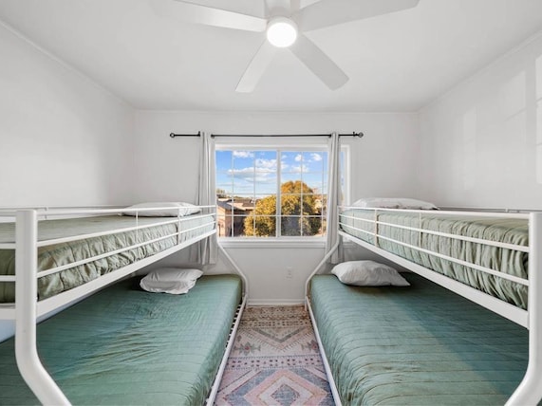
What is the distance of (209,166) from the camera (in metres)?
3.16

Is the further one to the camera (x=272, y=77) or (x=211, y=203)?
(x=211, y=203)

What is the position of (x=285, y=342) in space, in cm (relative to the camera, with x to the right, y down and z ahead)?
(14, 127, 230)

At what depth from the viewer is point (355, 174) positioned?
3.13m

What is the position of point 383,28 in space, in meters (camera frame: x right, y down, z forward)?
(0.74, -1.15, 1.63)

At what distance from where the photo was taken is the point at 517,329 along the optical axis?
158 centimetres

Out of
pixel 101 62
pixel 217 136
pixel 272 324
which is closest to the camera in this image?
pixel 101 62

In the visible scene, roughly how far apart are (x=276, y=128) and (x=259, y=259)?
164cm

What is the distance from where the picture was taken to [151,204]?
2767 mm

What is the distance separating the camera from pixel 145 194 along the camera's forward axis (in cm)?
325

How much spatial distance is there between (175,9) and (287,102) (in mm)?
1793

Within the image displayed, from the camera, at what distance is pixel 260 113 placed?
3.16 metres

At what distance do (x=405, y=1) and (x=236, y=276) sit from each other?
2795 millimetres

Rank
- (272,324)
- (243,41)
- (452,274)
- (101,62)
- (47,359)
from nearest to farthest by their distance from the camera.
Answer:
(452,274)
(47,359)
(243,41)
(101,62)
(272,324)

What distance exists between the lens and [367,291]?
2.31m

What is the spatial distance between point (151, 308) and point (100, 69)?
2.10m

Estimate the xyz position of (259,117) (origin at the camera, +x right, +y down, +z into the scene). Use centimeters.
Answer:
(-13, -107, 316)

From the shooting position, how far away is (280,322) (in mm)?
2672

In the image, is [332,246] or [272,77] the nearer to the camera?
[272,77]

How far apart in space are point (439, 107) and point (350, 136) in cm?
98

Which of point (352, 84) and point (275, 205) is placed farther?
point (275, 205)

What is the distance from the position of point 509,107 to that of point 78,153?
12.1ft

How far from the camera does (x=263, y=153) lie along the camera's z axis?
3.32 m
